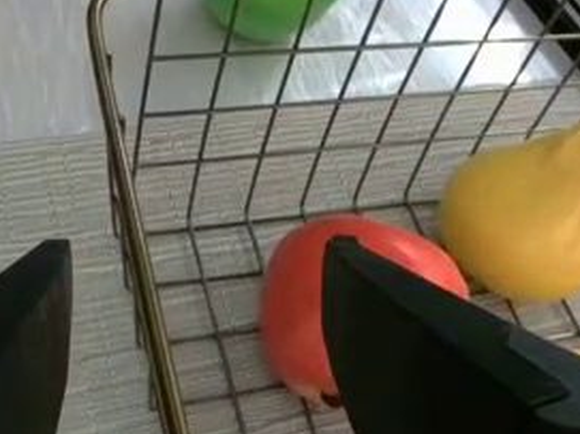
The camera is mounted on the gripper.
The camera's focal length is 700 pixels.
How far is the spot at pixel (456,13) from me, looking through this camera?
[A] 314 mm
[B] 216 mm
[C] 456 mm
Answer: C
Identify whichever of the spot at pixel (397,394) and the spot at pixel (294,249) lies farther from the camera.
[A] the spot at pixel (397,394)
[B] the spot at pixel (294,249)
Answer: B
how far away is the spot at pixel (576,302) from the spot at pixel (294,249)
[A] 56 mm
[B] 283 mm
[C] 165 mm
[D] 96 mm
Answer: C
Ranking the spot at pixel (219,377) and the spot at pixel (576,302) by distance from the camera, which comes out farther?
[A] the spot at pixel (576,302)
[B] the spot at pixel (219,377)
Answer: A
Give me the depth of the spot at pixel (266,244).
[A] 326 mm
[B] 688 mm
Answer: A
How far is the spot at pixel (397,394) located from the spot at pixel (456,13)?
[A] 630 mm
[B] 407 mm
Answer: B
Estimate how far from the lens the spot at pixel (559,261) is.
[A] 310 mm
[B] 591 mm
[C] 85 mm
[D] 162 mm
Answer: A
